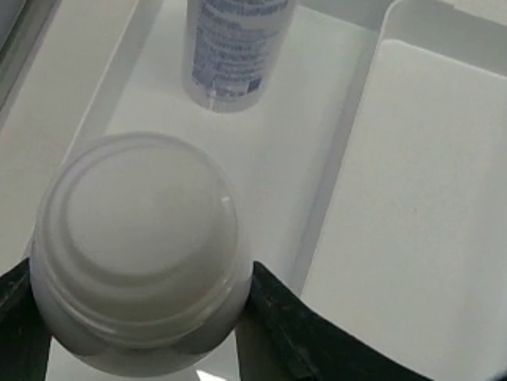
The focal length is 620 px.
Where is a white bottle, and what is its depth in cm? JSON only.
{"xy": [136, 229], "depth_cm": 9.5}
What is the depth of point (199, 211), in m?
0.10
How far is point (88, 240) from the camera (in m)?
0.09
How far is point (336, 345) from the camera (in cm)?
9.1
